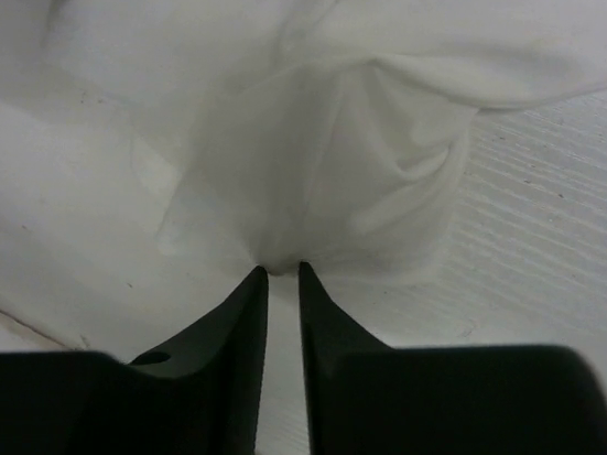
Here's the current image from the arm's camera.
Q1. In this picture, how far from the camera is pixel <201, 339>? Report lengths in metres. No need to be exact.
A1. 0.09 metres

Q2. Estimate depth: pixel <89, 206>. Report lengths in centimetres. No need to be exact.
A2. 18 centimetres

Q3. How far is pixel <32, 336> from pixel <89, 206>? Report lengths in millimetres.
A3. 87 millimetres

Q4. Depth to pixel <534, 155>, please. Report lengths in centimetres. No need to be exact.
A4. 13 centimetres

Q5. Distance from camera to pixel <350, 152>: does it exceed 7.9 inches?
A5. nope

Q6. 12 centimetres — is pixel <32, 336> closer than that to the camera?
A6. nope

